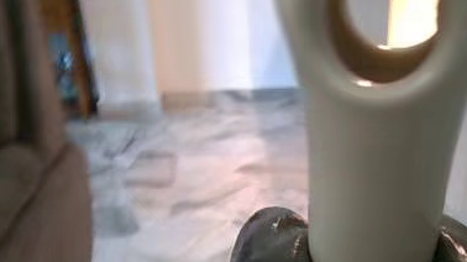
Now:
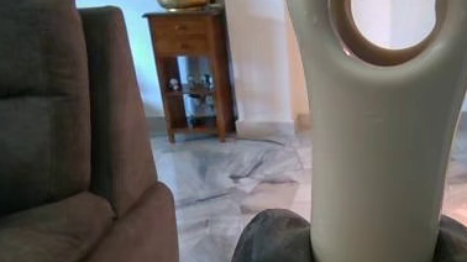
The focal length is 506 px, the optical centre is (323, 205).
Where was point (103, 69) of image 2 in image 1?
[19, 30]
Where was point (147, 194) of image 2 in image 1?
[64, 151]
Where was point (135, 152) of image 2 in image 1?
[52, 110]
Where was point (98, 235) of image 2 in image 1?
[35, 183]
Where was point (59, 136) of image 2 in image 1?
out of view
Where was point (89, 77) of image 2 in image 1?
[7, 36]
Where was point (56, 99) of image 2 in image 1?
out of view
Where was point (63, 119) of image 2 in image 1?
out of view
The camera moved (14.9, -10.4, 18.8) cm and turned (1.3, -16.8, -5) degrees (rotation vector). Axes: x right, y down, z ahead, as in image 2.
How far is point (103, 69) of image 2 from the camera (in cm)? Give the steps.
Match in image 1: (19, 30)
Lens distortion: small
Corrected for the turn = (19, 30) rotated by (-1.3, 16.8, 5) degrees = (210, 45)
Parallax in x = 210 − 103 = 107 px
Pixels from centre = 210 − 323 = -113 px
Depth = (focal length × move right − pixels from centre × move ahead) ÷ parallax = (506 × 14.9 − (-113) × 18.8) ÷ 107 = (7539.4 − (-2124.4)) ÷ 107 = 9663.8 ÷ 107 = 90.3 cm
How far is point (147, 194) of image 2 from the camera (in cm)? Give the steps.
Match in image 1: (64, 151)
Lens distortion: small
Corrected for the turn = (64, 151) rotated by (-1.3, 16.8, 5) degrees = (236, 153)
Parallax in x = 236 − 147 = 89 px
Pixels from centre = 236 − 323 = -87 px
Depth = (focal length × move right − pixels from centre × move ahead) ÷ parallax = (506 × 14.9 − (-87) × 18.8) ÷ 89 = (7539.4 − (-1635.6)) ÷ 89 = 9175 ÷ 89 = 103.1 cm
